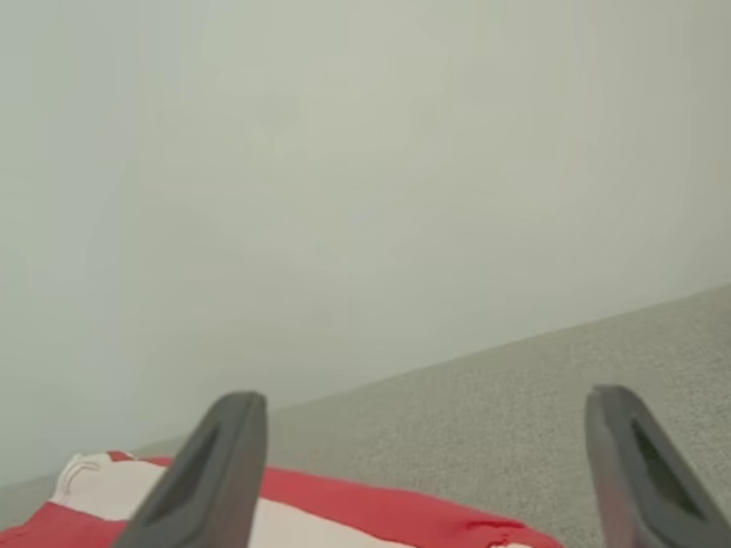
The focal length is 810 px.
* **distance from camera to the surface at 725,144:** 60 centimetres
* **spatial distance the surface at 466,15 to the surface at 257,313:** 27 centimetres
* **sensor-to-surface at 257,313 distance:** 66 centimetres
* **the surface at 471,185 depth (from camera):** 62 centimetres
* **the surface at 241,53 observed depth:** 61 centimetres
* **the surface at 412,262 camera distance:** 64 centimetres
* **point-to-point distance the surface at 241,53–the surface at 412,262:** 19 centimetres
